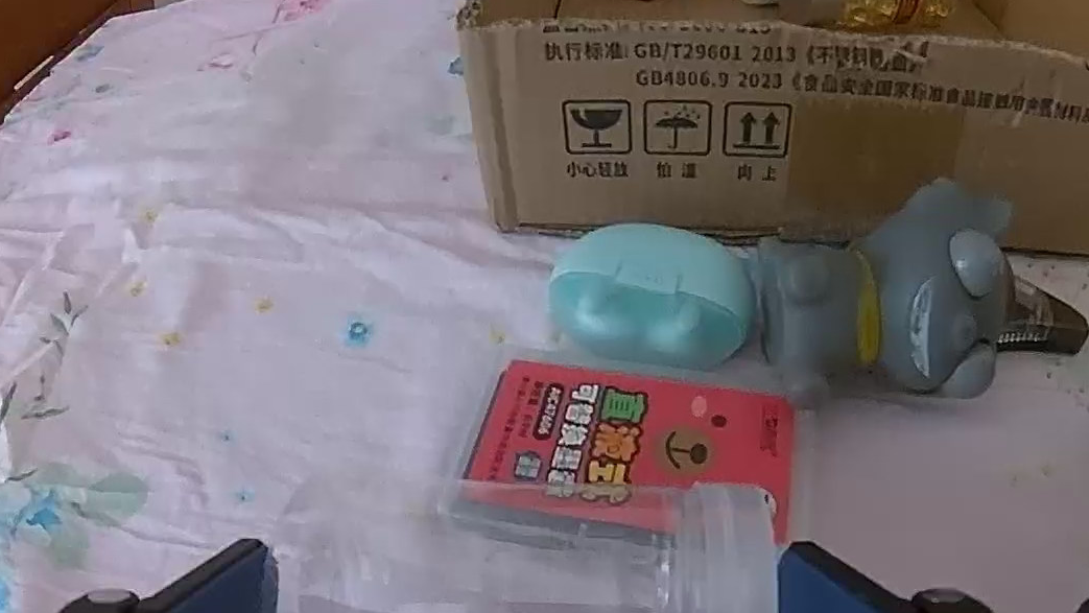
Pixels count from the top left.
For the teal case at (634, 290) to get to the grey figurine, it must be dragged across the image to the right.
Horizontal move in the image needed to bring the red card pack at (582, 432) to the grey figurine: right.
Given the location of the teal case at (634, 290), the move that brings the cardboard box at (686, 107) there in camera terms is 17 mm left, 55 mm down and 7 mm back.
